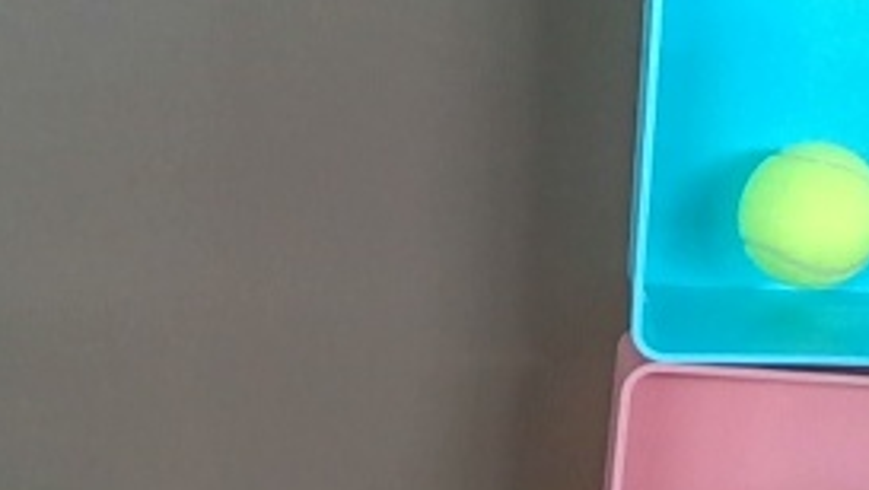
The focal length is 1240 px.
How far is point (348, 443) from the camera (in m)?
0.644
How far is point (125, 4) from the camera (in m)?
0.586
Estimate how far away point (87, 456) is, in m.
0.651
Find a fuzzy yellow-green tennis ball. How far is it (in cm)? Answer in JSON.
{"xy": [810, 217], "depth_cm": 54.2}
